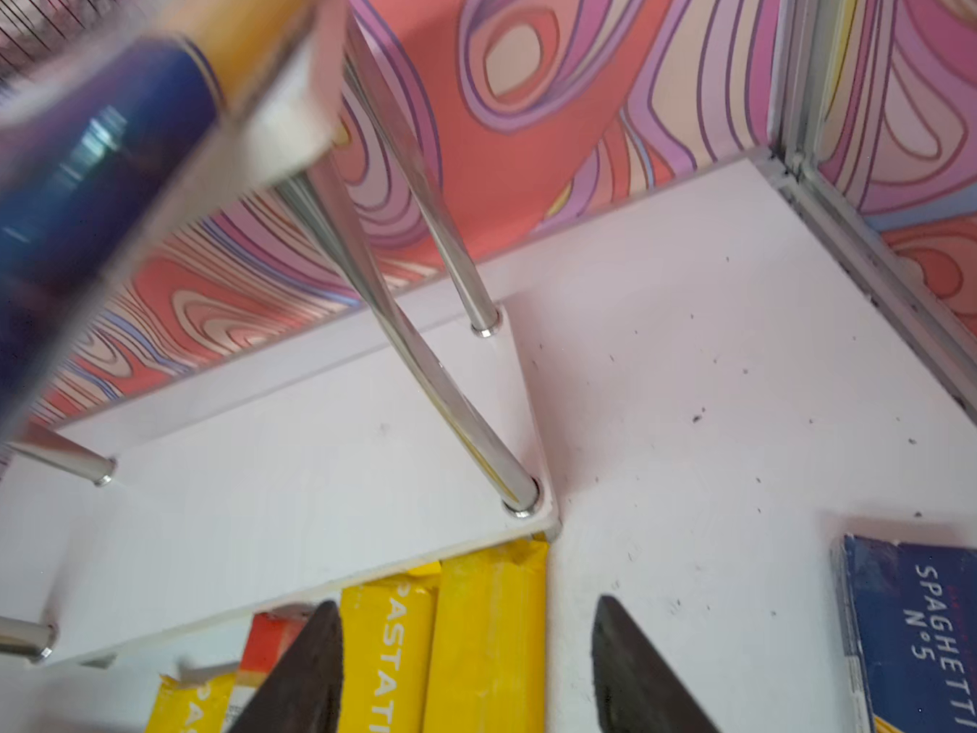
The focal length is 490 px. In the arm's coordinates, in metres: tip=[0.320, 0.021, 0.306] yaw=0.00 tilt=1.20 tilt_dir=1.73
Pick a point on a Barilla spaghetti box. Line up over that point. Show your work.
Barilla spaghetti box: at (952, 723)
Spot straight below the gripper: (628, 730)
Offset right in the image: about 0.154 m
Offset up in the image: about -0.004 m
Image right, in the arm's axes = (cos(yaw), sin(yaw)) = (cos(0.00), sin(0.00)) = (1.000, 0.000)
Image up, in the arm's axes = (-sin(yaw), cos(yaw)) = (0.000, 1.000)
Move = offset right * image right + offset up * image up = 0.154 * (1.000, 0.000) + (-0.004) * (0.000, 1.000) = (0.154, -0.004) m
New position = tip + move = (0.320, 0.021) + (0.154, -0.004) = (0.474, 0.017) m
Distance to move = sqrt(0.154^2 + (-0.004)^2) = 0.154 m
Lined up already (within 0.02 m)? 0.154 >= 0.02, so no
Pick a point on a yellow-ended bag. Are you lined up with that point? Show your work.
Yellow-ended bag: at (483, 714)
Spot straight below the gripper: (628, 730)
Offset right in the image: about -0.087 m
Offset up in the image: about 0.010 m
Image right, in the arm's axes = (cos(yaw), sin(yaw)) = (cos(0.00), sin(0.00)) = (1.000, 0.000)
Image up, in the arm's axes = (-sin(yaw), cos(yaw)) = (0.000, 1.000)
Move = offset right * image right + offset up * image up = -0.087 * (1.000, 0.000) + 0.010 * (0.000, 1.000) = (-0.087, 0.010) m
New position = tip + move = (0.320, 0.021) + (-0.087, 0.010) = (0.233, 0.031) m
Distance to move = sqrt((-0.087)^2 + 0.010^2) = 0.088 m
Lined up (within 0.02 m)? 0.088 >= 0.02, so no
